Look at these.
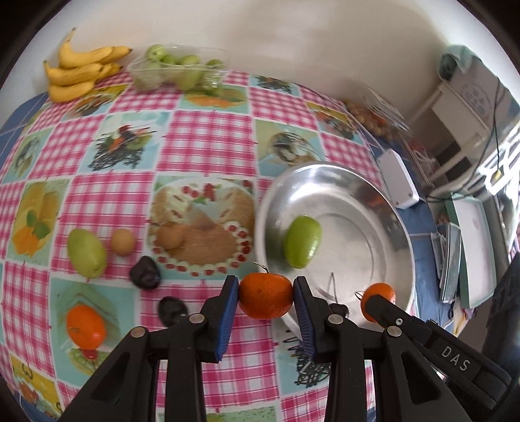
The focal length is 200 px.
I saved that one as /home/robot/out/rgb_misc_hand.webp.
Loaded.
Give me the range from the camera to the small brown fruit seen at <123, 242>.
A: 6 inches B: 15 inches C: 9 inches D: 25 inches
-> A
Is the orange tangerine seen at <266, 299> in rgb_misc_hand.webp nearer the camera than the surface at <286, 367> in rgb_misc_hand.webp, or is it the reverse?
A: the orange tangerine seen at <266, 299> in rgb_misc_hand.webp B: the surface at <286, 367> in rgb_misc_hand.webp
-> A
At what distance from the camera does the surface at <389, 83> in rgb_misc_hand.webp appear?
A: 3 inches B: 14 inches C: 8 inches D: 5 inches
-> B
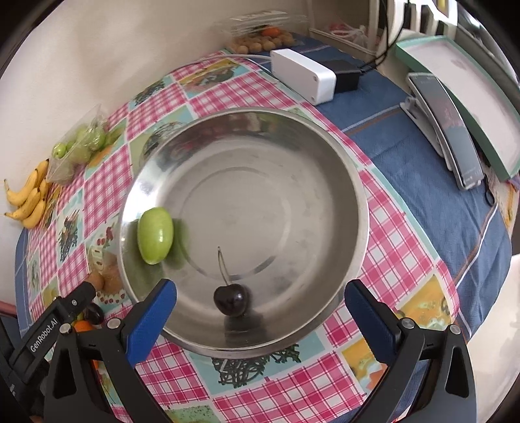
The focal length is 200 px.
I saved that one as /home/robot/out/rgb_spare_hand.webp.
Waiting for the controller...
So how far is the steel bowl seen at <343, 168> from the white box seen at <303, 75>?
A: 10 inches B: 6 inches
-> B
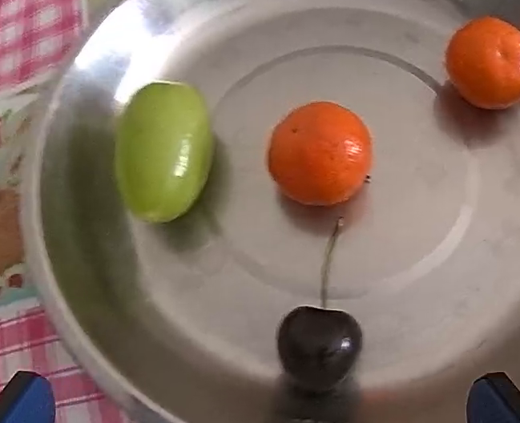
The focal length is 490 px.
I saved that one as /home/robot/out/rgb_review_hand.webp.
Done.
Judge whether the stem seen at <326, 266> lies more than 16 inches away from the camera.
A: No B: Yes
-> A
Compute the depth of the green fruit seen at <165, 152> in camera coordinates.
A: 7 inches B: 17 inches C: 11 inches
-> A
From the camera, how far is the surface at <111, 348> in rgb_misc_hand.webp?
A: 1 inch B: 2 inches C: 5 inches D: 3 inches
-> C
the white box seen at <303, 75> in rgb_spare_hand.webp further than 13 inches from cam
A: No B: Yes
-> A
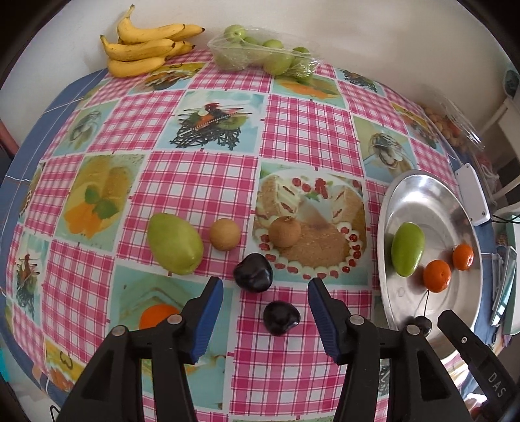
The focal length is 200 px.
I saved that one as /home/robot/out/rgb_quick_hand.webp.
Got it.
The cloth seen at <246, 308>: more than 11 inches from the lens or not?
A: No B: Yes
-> A
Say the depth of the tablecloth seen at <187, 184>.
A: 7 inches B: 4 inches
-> A
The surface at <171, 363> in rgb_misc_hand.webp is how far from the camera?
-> 2 inches.
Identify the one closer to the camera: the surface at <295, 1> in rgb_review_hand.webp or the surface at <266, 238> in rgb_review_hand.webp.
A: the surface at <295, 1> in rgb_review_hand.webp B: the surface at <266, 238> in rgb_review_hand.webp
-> B
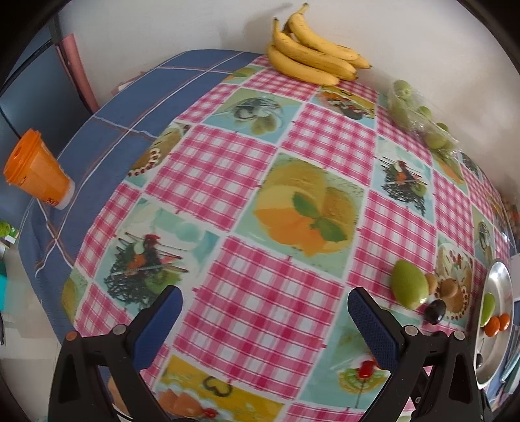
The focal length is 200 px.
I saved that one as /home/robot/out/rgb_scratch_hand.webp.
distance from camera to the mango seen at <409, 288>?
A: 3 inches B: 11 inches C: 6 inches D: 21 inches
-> C
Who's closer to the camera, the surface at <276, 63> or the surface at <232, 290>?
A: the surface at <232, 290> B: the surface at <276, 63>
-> A
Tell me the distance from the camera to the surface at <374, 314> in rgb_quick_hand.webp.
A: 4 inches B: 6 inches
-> B
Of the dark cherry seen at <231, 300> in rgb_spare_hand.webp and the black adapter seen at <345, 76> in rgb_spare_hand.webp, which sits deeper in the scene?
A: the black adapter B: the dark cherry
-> A
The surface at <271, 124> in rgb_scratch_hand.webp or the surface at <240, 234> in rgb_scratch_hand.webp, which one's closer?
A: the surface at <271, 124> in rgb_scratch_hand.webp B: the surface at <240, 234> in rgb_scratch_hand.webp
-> B
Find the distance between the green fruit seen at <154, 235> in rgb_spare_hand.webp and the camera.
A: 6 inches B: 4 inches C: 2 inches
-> A
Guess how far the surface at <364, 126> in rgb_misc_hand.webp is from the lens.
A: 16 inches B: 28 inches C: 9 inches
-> A
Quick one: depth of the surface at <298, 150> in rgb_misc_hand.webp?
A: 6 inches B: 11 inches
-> B
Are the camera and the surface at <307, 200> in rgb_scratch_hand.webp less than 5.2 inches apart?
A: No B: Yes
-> A
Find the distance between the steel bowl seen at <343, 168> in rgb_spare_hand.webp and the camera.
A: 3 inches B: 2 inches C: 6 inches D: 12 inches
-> C
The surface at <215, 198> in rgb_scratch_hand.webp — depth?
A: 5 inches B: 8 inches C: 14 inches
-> B
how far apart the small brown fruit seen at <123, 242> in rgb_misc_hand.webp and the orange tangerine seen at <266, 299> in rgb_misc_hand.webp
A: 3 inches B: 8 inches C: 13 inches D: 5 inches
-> D
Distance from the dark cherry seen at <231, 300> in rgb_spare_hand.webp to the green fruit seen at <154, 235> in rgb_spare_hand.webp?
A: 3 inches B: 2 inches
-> A
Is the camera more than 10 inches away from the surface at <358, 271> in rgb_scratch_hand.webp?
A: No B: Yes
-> A
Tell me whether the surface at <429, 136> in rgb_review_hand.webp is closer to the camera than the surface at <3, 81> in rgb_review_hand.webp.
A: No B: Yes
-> B
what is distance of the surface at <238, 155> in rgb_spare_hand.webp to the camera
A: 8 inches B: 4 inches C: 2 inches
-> A
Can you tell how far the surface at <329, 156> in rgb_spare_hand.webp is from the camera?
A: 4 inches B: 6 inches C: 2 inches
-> B
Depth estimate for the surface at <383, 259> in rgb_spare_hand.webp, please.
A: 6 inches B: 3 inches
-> A
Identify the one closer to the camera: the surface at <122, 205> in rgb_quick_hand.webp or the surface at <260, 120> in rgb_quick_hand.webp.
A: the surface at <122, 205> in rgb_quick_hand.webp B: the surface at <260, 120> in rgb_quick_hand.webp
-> A
